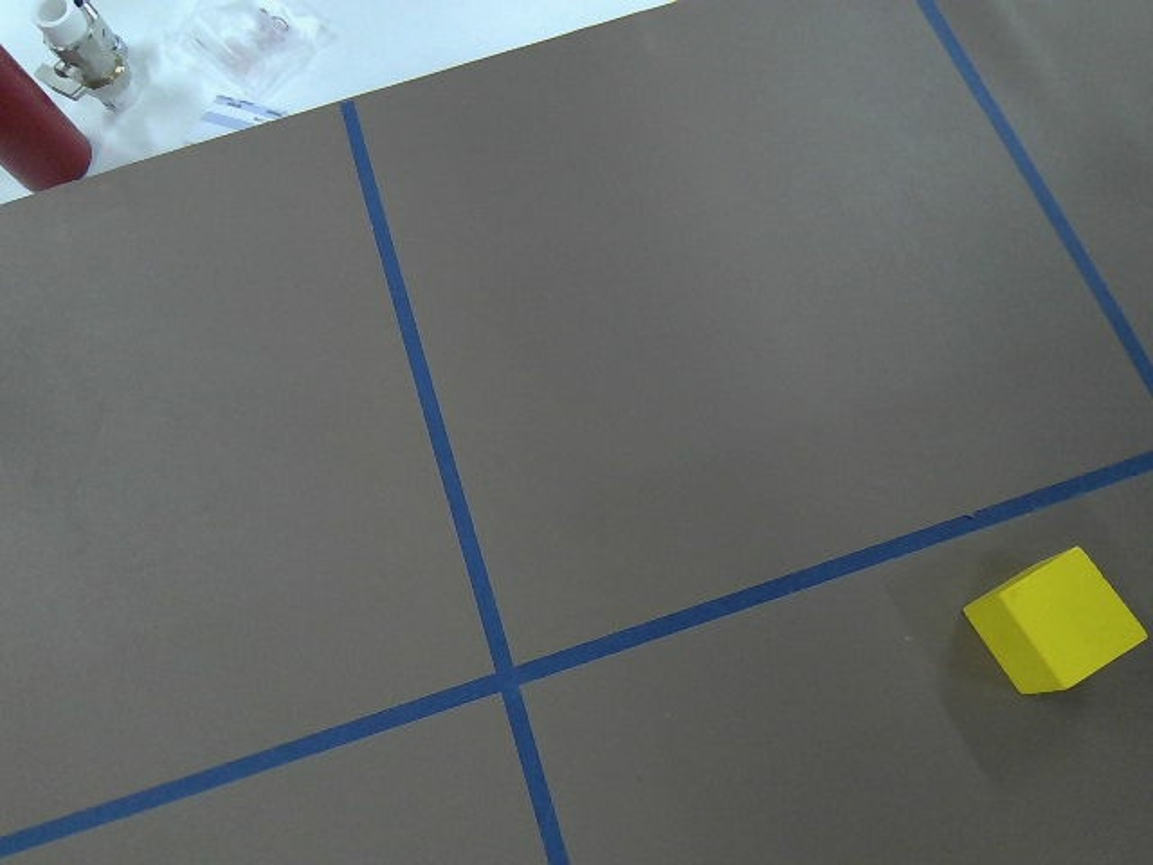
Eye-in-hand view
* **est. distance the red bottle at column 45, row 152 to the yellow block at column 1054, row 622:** 71.7 cm.
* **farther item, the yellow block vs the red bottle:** The red bottle.
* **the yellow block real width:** 6.4 cm.
